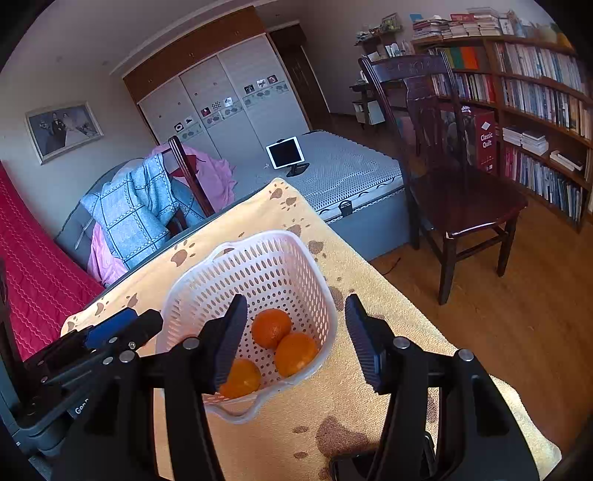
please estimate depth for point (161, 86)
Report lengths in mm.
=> Close to 2548 millimetres.
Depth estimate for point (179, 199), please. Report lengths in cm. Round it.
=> I'd estimate 79 centimetres.
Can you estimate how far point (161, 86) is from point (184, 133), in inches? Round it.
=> My estimate is 38 inches.
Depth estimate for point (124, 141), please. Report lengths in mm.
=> 2155 millimetres or so.
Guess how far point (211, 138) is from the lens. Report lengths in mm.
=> About 3239 millimetres from the camera.
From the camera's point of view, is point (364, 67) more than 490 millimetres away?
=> Yep
